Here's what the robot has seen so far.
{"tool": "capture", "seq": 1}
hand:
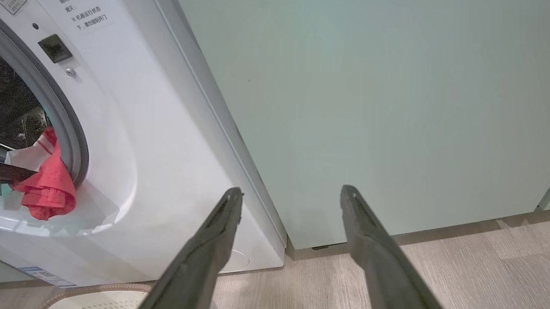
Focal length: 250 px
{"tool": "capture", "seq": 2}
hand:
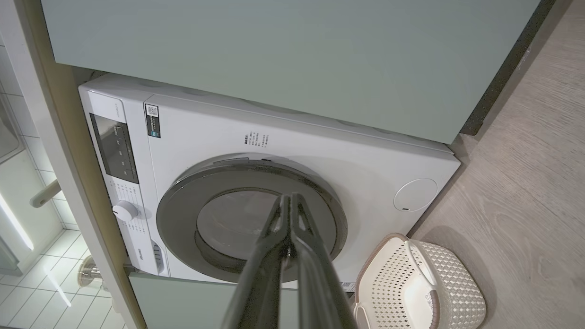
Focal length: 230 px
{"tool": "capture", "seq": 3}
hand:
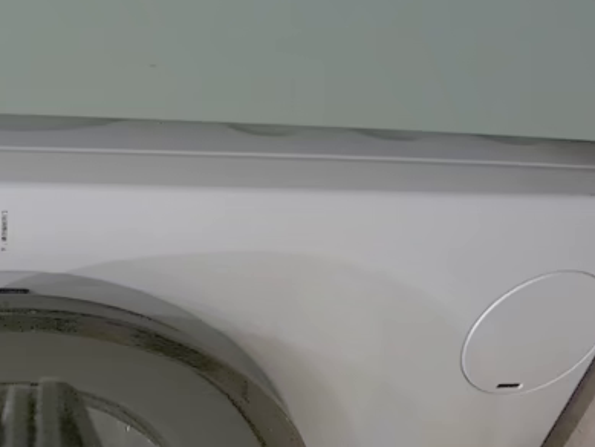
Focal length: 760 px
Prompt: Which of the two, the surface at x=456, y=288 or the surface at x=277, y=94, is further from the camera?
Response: the surface at x=456, y=288

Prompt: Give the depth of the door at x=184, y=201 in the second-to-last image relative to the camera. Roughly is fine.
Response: 534 millimeters

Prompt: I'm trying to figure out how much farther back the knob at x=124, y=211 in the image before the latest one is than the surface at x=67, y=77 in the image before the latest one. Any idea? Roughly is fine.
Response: 160 millimeters

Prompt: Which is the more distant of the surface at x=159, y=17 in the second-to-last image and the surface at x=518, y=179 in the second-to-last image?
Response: the surface at x=518, y=179 in the second-to-last image

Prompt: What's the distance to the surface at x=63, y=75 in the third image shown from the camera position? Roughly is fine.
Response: 421 millimeters

